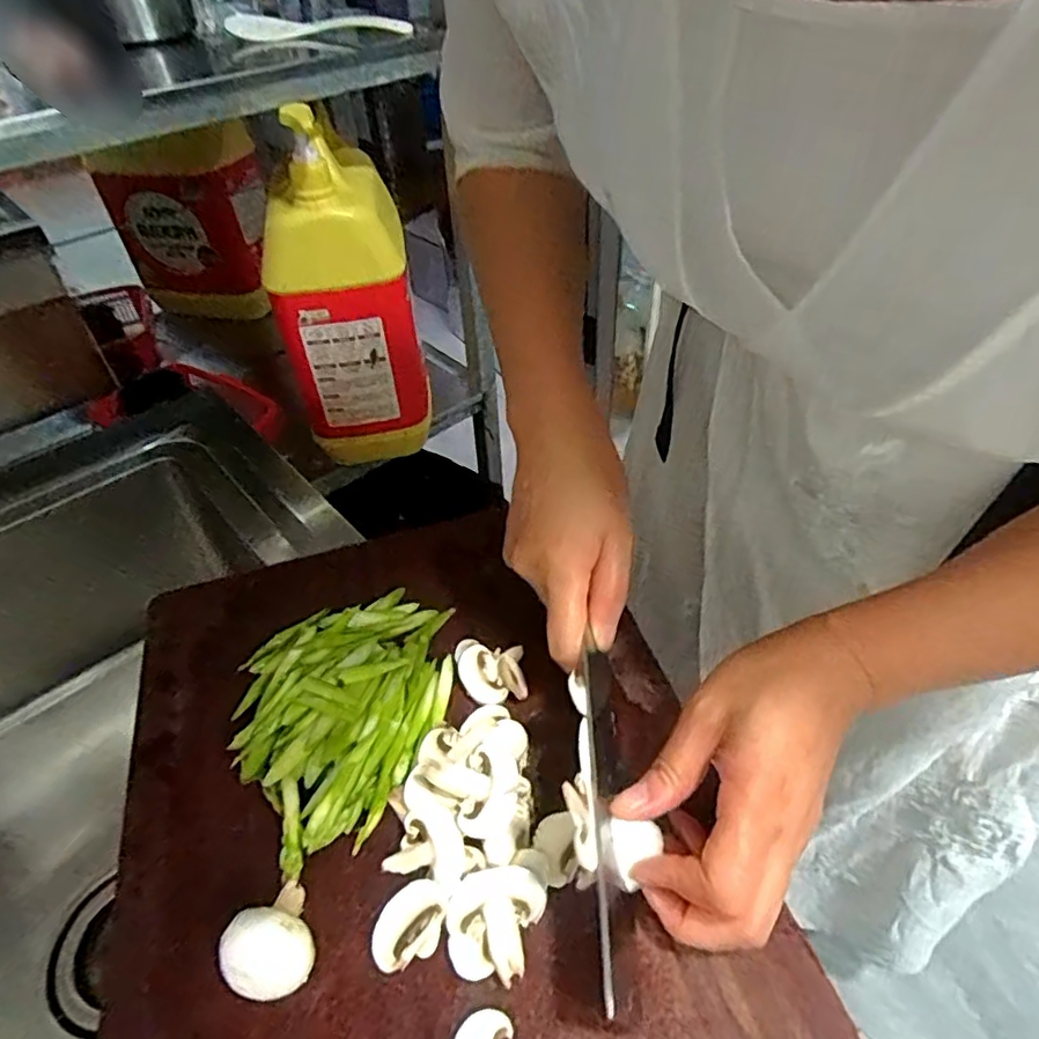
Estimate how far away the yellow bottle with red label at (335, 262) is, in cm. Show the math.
Edges: (301, 102), (364, 465)
True size ≈ 40.7 cm
Size in the image = √((364 - 301)² + (465 - 102)²) = 368 px
Focal length ≈ 660 px
Depth = focal length · true size / size in the image = 660 · 40.7 / 368 = 73.0 cm
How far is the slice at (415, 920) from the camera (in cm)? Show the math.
Edges: (421, 878), (396, 972)
True size ≈ 4.1 cm
Size in the image = √((421 - 396)² + (972 - 878)²) = 97 px
Depth = focal length · true size / size in the image = 660 · 4.1 / 97 = 27.9 cm
